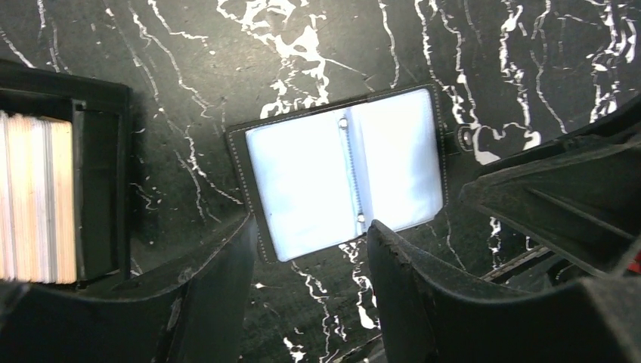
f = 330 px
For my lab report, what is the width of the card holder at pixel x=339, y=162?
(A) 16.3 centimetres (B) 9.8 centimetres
B

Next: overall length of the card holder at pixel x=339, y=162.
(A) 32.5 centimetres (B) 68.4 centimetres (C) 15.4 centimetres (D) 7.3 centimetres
C

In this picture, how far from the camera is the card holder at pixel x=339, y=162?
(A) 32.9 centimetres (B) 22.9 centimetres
B

